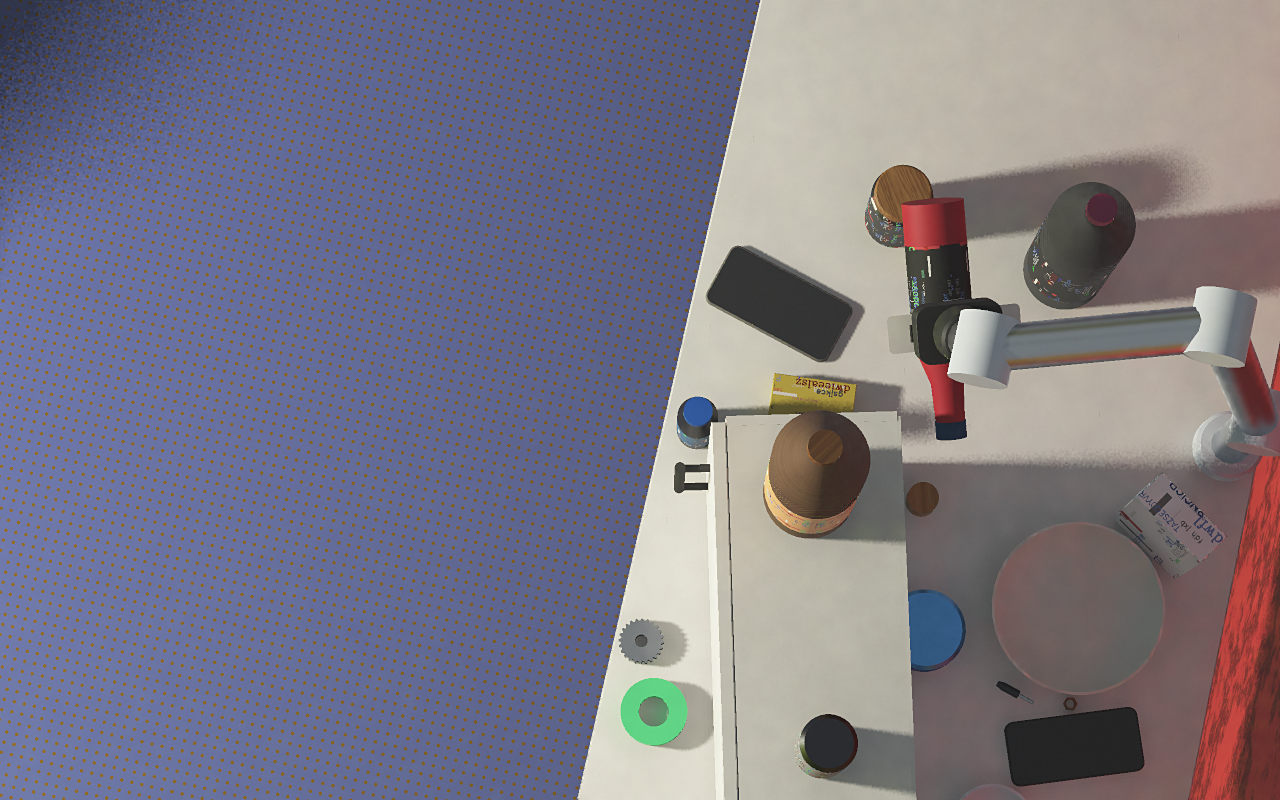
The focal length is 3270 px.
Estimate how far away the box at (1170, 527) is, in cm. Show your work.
Physical size: about 9.2 cm
Opposite edges: (1137, 494), (1202, 560)
Size in pixels = sqrt((1202 - 1137)^2 + (560 - 494)^2) = 93 px
Depth = focal length * physical size / size in pixels = 3270 * 9.2 / 93 = 323.5 cm
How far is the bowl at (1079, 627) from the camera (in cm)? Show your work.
Physical size: about 18.1 cm
Opposite edges: (1079, 522), (1079, 694)
Size in pixels = 694 - 522 = 172 px
Depth = focal length * physical size / size in pixels = 3270 * 18.1 / 172 = 344.1 cm
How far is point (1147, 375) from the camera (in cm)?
351.0
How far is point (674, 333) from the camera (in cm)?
442.7
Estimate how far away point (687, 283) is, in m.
4.438
